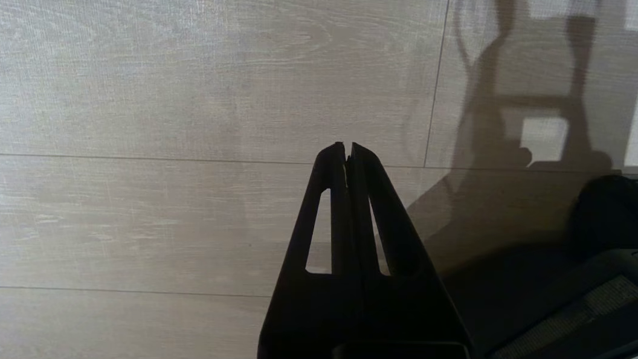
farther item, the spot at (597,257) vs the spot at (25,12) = The spot at (25,12)
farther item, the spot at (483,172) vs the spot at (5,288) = The spot at (5,288)
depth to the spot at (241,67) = 41.1 cm
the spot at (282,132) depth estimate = 44.1 cm
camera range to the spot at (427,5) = 38.6 cm
